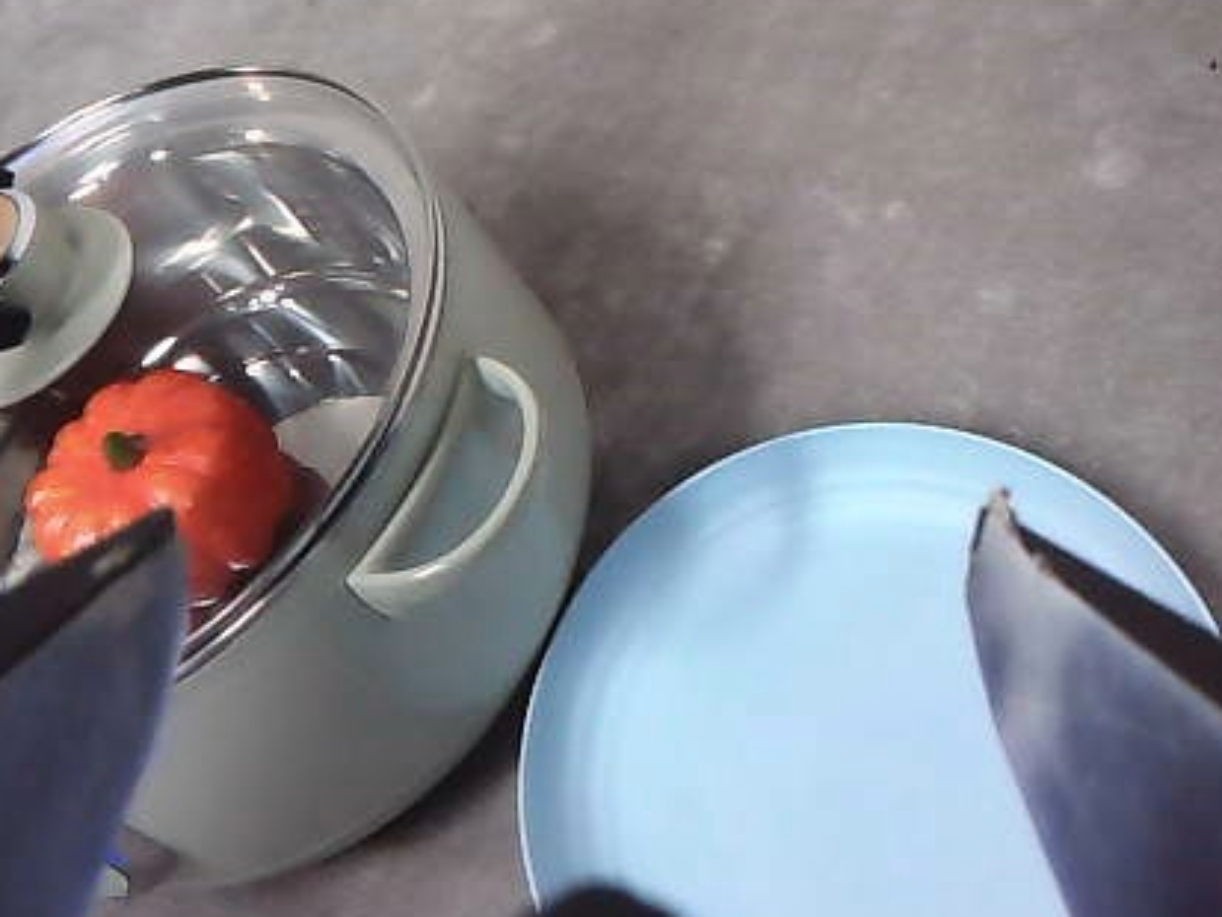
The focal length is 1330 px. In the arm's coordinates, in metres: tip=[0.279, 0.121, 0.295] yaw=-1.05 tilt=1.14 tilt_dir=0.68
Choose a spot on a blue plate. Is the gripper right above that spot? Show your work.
Blue plate: at (764, 749)
Going straight down, the gripper lands: below the image
Error right in the image ≈ -0.031 m
Error up in the image ≈ 0.095 m
Image right, in the arm's axes = (cos(yaw), sin(yaw)) = (cos(-1.05), sin(-1.05)) = (0.498, -0.867)
Image up, in the arm's axes = (-sin(yaw), cos(yaw)) = (0.867, 0.498)
Move = error right · image right + error up · image up = -0.031 · (0.498, -0.867) + 0.095 · (0.867, 0.498) = (0.067, 0.074) m
Goal = tip + move = (0.279, 0.121) + (0.067, 0.074) = (0.346, 0.195) m
Length of the move = √(0.067² + 0.074²) = 0.100 m
Lined up (within 0.02 m)? 0.100 ≥ 0.02, so no
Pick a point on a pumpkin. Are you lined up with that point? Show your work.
Pumpkin: at (158, 439)
Going straight down, the gripper lands: below the image
Error right in the image ≈ -0.195 m
Error up in the image ≈ 0.175 m
Image right, in the arm's axes = (cos(yaw), sin(yaw)) = (cos(-1.05), sin(-1.05)) = (0.498, -0.867)
Image up, in the arm's axes = (-sin(yaw), cos(yaw)) = (0.867, 0.498)
Move = error right · image right + error up · image up = -0.195 · (0.498, -0.867) + 0.175 · (0.867, 0.498) = (0.055, 0.256) m
Goal = tip + move = (0.279, 0.121) + (0.055, 0.256) = (0.334, 0.377) m
Length of the move = √(0.055² + 0.256²) = 0.262 m
Lined up (within 0.02 m)? 0.262 ≥ 0.02, so no
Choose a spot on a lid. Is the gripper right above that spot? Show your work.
Lid: at (270, 214)
Going straight down, the gripper lands: below the image
Error right in the image ≈ -0.174 m
Error up in the image ≈ 0.270 m
Image right, in the arm's axes = (cos(yaw), sin(yaw)) = (cos(-1.05), sin(-1.05)) = (0.498, -0.867)
Image up, in the arm's axes = (-sin(yaw), cos(yaw)) = (0.867, 0.498)
Move = error right · image right + error up · image up = -0.174 · (0.498, -0.867) + 0.270 · (0.867, 0.498) = (0.147, 0.285) m
Goal = tip + move = (0.279, 0.121) + (0.147, 0.285) = (0.426, 0.406) m
Length of the move = √(0.147² + 0.285²) = 0.321 m
Lined up (within 0.02 m)? 0.321 ≥ 0.02, so no
